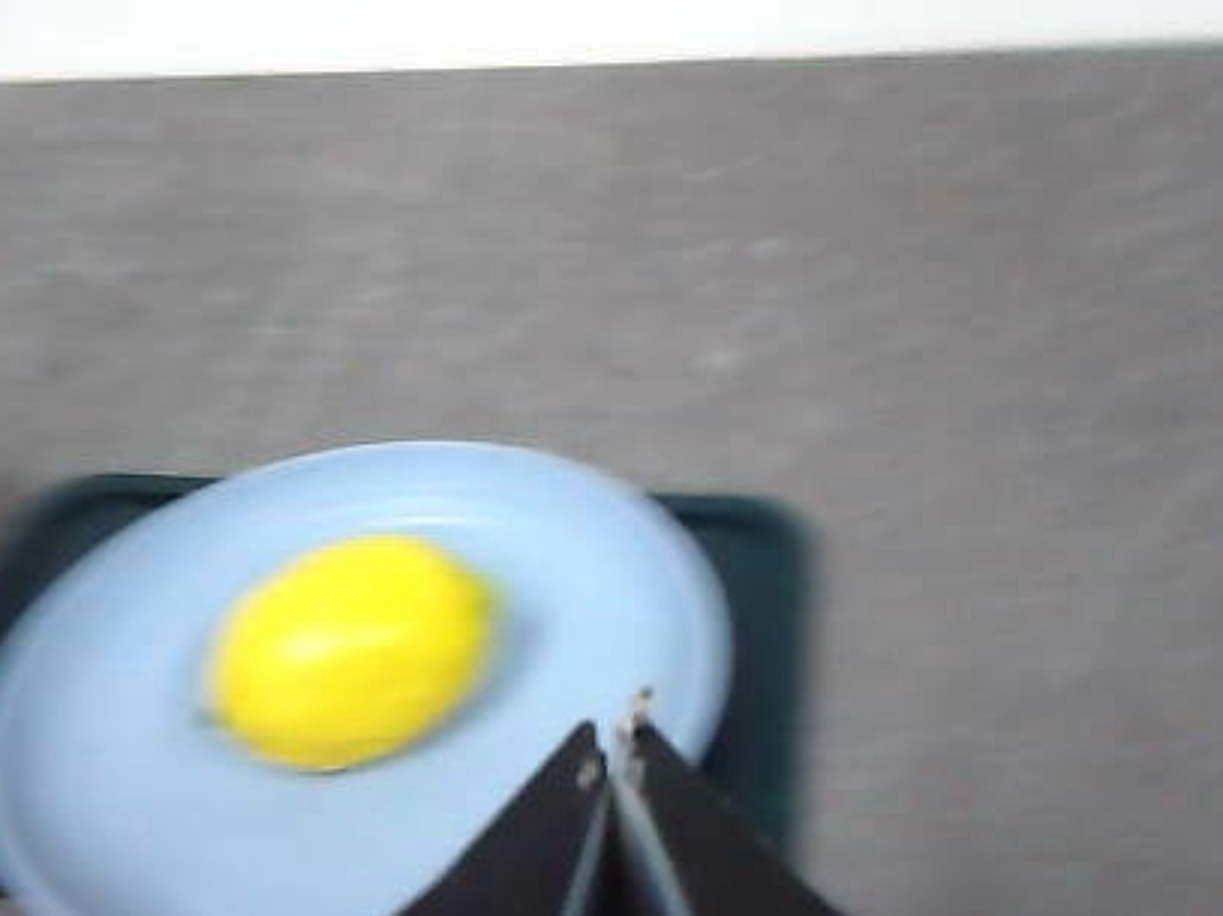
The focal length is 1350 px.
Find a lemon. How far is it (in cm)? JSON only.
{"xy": [350, 647], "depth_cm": 34.4}
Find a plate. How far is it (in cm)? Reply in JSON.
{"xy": [109, 806], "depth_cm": 36.2}
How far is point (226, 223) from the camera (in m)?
0.64
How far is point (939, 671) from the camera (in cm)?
39.7
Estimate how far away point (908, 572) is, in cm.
42.9
